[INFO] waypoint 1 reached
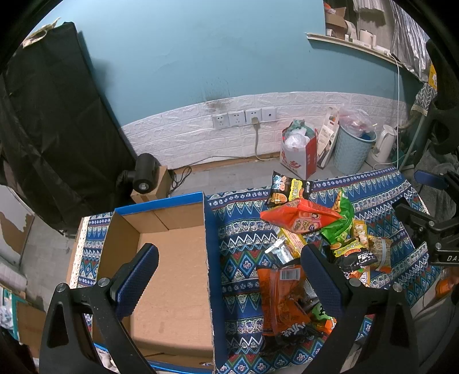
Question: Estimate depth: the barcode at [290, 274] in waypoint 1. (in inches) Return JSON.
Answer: {"result_in": 9.7}

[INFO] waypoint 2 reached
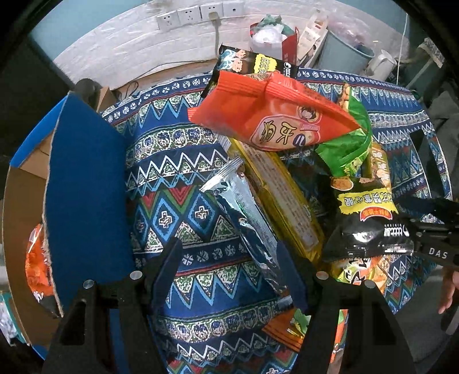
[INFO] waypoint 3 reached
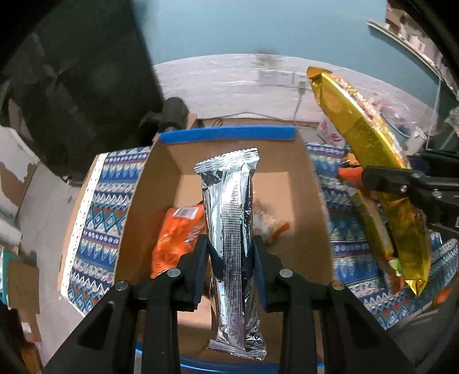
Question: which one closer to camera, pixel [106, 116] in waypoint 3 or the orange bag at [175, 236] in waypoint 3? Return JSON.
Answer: {"result": "orange bag at [175, 236] in waypoint 3"}

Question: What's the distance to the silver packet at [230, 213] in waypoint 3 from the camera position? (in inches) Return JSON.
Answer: {"result_in": 4.2}

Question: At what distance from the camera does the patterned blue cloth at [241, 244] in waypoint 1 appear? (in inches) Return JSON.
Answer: {"result_in": 13.5}

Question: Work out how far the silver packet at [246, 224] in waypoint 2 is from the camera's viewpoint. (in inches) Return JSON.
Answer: {"result_in": 6.0}

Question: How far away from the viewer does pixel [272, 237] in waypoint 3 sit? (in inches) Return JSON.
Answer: {"result_in": 9.7}

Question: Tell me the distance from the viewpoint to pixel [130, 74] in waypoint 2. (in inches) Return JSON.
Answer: {"result_in": 23.7}

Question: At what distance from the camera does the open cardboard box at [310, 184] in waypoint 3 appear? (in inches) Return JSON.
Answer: {"result_in": 8.0}

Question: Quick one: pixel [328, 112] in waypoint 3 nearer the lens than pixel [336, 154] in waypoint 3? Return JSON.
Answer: {"result": true}

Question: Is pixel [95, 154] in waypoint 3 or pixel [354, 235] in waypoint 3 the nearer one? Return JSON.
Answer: {"result": "pixel [354, 235] in waypoint 3"}

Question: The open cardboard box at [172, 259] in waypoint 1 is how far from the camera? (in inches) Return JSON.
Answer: {"result_in": 14.4}

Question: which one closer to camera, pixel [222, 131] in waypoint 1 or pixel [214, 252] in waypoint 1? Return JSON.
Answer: {"result": "pixel [214, 252] in waypoint 1"}

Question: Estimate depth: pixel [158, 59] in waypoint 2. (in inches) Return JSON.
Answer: {"result_in": 22.7}

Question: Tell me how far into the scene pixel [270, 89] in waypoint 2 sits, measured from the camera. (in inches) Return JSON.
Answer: {"result_in": 4.2}

